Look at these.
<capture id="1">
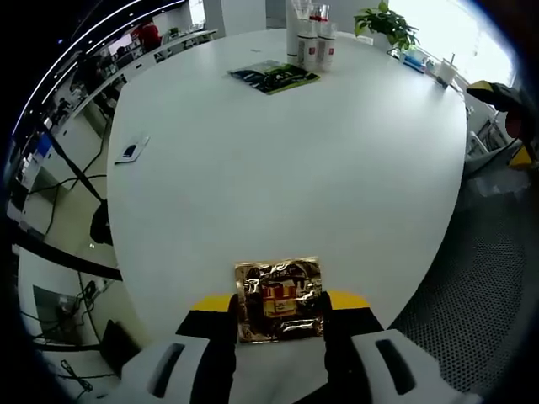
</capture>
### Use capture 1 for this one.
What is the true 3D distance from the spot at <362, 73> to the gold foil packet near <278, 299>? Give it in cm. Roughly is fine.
45 centimetres

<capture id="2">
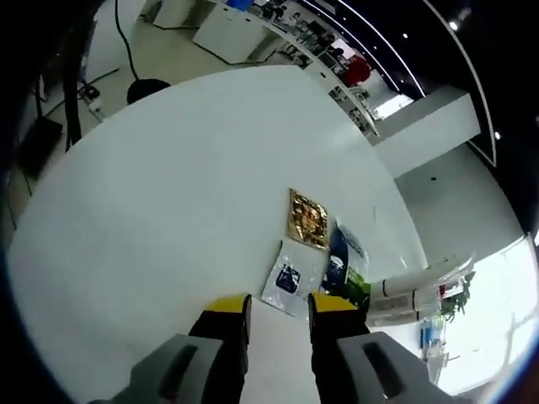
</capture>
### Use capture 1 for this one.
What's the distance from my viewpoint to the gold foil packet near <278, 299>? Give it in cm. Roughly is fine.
11 centimetres

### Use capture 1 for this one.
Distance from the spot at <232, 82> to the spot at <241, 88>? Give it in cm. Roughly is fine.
4 centimetres

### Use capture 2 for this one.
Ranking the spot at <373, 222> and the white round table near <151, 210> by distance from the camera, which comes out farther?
The spot at <373, 222>

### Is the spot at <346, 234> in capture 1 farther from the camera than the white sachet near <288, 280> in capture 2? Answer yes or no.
No

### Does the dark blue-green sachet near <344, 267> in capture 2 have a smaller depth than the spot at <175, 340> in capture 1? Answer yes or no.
No

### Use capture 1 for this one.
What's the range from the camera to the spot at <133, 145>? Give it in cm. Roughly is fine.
18 centimetres

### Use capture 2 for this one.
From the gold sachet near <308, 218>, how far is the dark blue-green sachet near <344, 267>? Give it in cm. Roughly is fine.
8 centimetres

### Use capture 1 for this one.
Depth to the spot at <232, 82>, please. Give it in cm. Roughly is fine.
24 centimetres

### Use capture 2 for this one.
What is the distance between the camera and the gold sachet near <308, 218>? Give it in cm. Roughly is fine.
20 centimetres

